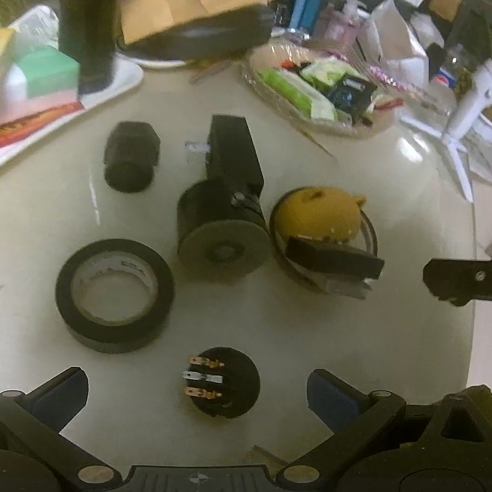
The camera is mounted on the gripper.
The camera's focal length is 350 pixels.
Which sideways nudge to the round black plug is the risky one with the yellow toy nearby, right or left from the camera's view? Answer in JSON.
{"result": "right"}
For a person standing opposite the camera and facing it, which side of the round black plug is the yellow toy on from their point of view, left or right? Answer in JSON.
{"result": "left"}
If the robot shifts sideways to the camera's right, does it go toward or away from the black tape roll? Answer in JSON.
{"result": "away from"}
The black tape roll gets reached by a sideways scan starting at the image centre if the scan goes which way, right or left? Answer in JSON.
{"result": "left"}
